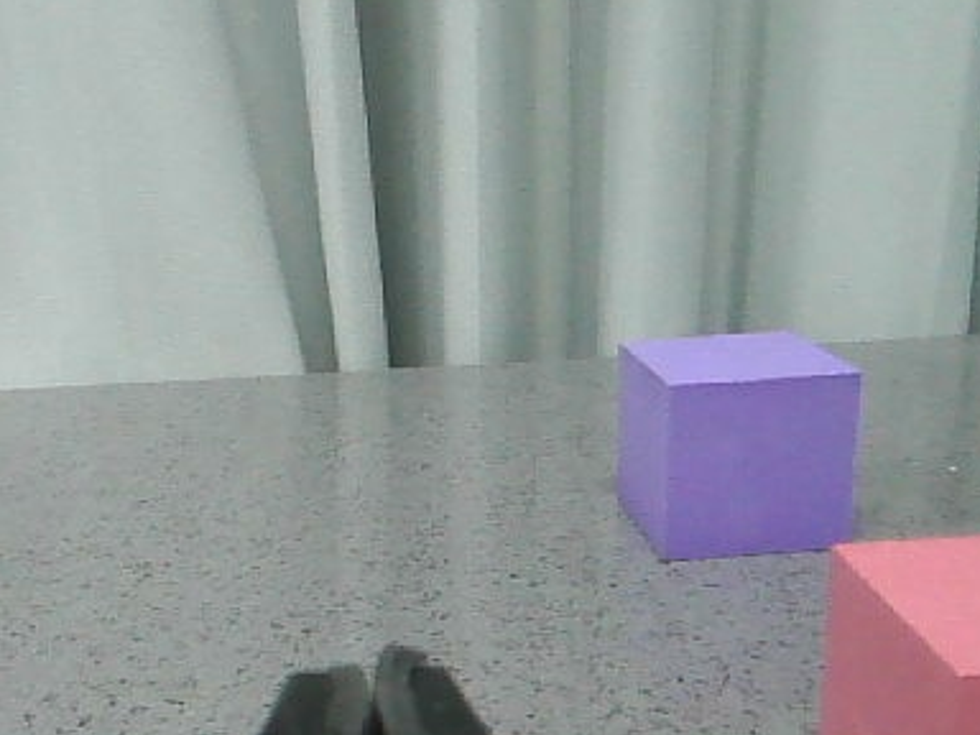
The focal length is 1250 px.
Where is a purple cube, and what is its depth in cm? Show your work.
Pixel: (738, 422)
Edge pixels: (621, 445), (856, 445)
Apparent size = 856 - 621 = 235 px
Physical size ≈ 7.8 cm
Depth = focal length * physical size / apparent size = 1250 * 7.8 / 235 = 41.5 cm
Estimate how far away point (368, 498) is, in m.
0.477
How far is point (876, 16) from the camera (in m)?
0.619
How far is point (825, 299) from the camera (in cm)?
67.1
